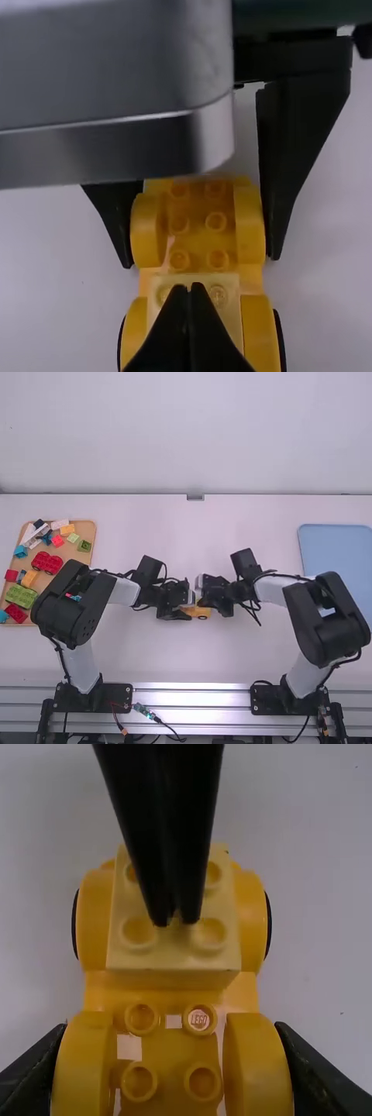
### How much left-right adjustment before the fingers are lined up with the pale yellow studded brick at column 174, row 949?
0.1 inches to the right.

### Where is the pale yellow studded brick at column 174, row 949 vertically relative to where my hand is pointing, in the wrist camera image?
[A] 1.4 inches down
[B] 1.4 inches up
B

